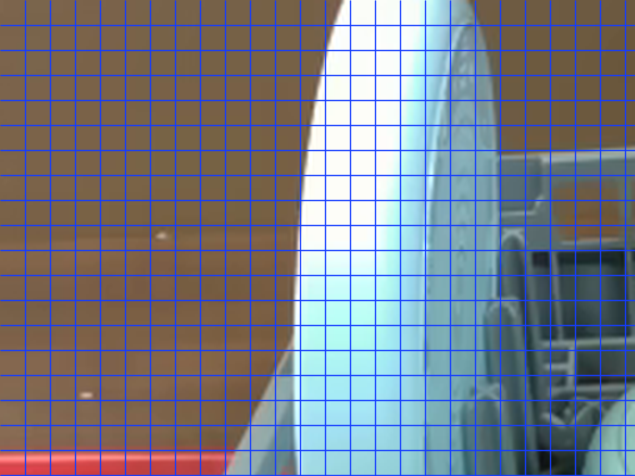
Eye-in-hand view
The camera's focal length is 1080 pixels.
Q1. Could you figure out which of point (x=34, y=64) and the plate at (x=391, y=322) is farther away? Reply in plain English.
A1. Point (x=34, y=64).

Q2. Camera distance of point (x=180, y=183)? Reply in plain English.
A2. Looks like 684 mm.

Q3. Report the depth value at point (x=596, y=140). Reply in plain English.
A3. 598 mm.

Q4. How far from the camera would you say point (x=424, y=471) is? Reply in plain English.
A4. Roughly 215 mm.

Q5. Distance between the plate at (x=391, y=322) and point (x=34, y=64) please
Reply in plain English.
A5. Best guess: 522 mm.

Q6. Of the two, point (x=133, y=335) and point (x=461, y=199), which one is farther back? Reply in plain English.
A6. Point (x=133, y=335) is further away.

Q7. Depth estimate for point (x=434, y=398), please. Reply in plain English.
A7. Roughly 222 mm.

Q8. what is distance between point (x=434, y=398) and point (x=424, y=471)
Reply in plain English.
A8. Approximately 15 mm.

